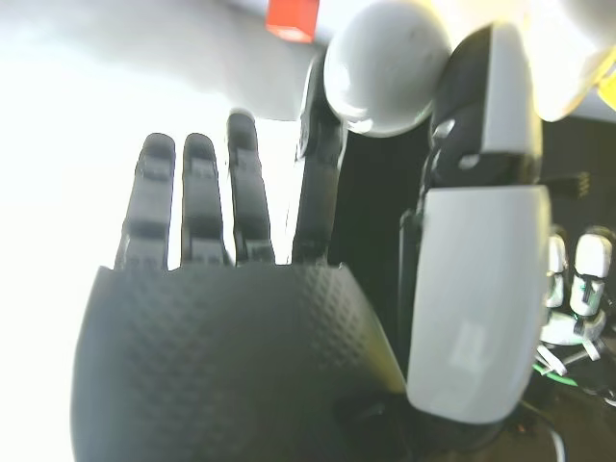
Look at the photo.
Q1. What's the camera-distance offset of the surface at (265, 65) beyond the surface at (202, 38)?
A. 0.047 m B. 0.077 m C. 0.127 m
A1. B. 0.077 m

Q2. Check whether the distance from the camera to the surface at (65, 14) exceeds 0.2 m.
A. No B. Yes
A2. B. Yes

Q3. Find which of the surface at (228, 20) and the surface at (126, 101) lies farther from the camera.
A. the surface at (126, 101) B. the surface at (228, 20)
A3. B. the surface at (228, 20)

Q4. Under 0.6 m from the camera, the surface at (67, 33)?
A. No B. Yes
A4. B. Yes

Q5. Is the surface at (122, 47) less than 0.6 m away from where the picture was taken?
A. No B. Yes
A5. B. Yes

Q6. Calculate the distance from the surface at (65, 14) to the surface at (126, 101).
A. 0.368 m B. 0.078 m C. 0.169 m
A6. B. 0.078 m

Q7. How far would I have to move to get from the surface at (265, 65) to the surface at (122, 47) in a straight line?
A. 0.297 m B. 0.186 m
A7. B. 0.186 m

